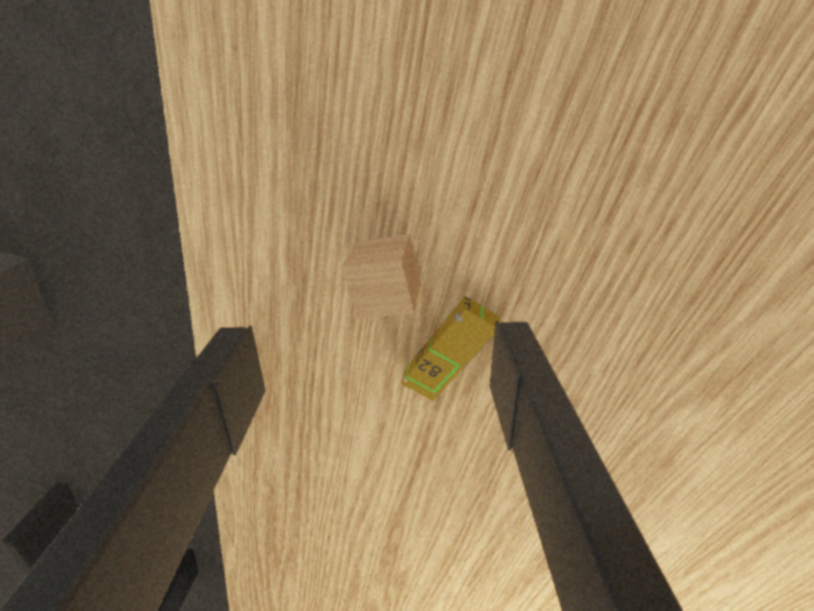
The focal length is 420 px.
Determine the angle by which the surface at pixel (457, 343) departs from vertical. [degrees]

90 degrees

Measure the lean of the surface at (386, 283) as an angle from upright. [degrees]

90 degrees

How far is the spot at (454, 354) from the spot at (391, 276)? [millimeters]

91 mm

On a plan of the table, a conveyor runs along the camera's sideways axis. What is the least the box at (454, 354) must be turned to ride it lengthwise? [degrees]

60 degrees

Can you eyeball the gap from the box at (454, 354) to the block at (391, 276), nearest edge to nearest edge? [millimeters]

32 mm

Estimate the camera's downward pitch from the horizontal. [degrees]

56 degrees

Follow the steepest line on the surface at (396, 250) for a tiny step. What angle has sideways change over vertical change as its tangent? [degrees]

0 degrees

